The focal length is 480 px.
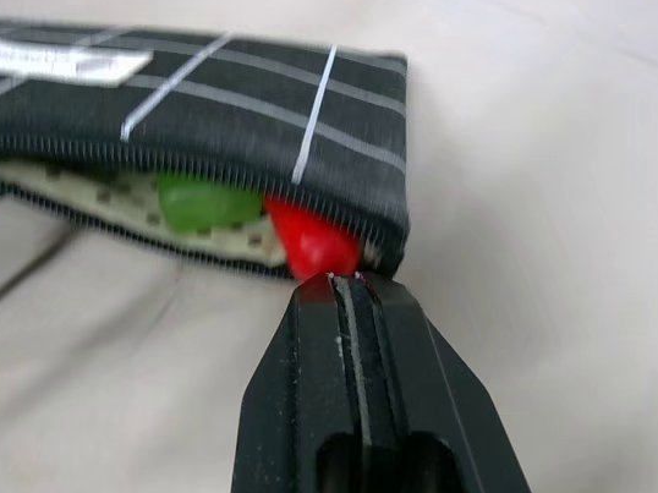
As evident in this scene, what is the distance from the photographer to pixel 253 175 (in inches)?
4.11

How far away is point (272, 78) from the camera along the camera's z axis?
0.446 feet

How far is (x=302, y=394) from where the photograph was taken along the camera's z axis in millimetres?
60

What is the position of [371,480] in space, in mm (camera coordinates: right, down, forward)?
(5, 28, 59)

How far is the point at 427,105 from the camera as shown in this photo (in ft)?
0.665

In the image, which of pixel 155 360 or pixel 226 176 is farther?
pixel 155 360

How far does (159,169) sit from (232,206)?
22 mm

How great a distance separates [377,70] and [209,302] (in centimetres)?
9.5

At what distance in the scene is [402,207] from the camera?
0.105 meters

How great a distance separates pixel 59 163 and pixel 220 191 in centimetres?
4.2

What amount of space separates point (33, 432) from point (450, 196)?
0.515ft

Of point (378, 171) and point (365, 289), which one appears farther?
point (378, 171)

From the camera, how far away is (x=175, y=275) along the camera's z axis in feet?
0.526

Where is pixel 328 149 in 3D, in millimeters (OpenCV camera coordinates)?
(0, -23, 115)

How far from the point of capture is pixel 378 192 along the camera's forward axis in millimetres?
103

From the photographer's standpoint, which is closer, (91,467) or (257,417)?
(257,417)

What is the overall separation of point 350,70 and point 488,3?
12.9 centimetres

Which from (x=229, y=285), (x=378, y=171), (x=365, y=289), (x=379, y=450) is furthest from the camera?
(x=229, y=285)

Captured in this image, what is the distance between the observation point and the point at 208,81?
0.128 m

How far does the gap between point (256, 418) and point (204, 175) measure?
0.063 m

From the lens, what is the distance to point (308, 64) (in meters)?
0.148

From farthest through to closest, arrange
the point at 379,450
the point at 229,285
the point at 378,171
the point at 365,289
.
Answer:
1. the point at 229,285
2. the point at 378,171
3. the point at 365,289
4. the point at 379,450

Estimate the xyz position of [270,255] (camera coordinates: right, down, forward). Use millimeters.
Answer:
(-16, 2, 130)
